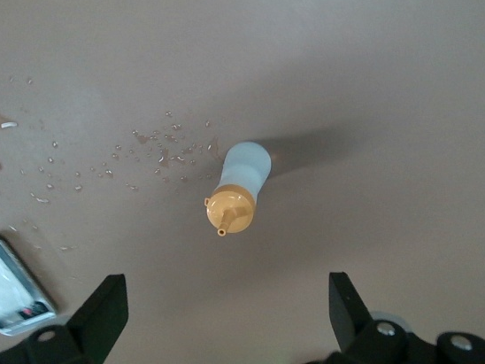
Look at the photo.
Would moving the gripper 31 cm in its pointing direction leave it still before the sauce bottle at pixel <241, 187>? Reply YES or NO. NO
